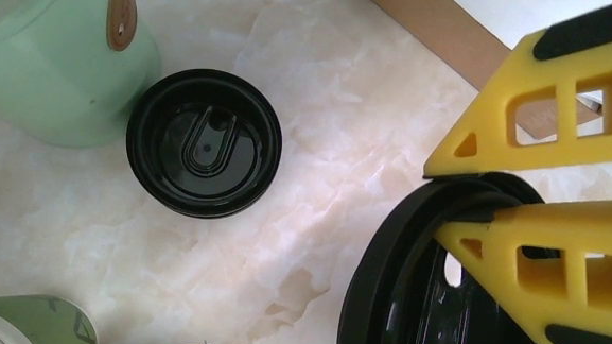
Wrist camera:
Question: In image coordinates where x increases rightward, what sign, negative or positive, does the horizontal displacement from the black lid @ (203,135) to the mint-green cup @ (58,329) have?
Answer: negative

Question: If this image loads line by line from the bottom up, which of the black lid or the mint-green cup appears on screen first?
Answer: the mint-green cup

Question: From the camera's view, which of right or left makes the statement 'the mint-green cup lies to the ___ of the black lid' untrue?
Answer: right

